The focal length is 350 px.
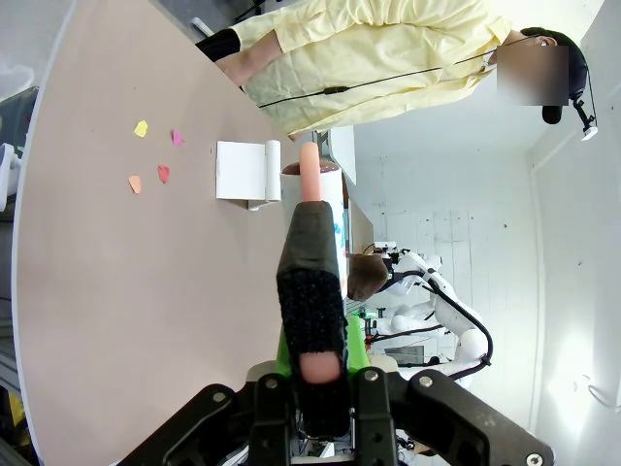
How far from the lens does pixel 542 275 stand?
10.701 ft

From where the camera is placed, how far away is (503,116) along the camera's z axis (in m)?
2.740

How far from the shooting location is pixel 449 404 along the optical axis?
0.300ft

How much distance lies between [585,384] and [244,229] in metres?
3.132

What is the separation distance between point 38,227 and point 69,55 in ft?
0.618

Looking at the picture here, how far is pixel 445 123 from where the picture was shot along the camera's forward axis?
3.127 metres

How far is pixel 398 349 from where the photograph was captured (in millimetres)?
3012

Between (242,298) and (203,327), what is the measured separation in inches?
5.31

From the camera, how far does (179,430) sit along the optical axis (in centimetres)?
8.4

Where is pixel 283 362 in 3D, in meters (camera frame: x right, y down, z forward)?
(-0.012, 0.040, 0.121)

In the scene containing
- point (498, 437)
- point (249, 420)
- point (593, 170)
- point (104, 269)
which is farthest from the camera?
point (593, 170)

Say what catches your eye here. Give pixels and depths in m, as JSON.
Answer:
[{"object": "black-sleeved pink rod", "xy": [310, 282], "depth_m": 0.095}]

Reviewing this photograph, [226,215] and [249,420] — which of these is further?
[226,215]

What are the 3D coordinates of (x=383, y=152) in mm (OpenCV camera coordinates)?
(791, -1166, 3995)

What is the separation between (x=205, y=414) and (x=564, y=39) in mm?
1076

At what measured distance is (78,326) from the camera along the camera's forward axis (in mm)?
297

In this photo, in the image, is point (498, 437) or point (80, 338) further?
point (80, 338)

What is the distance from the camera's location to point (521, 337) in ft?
11.067
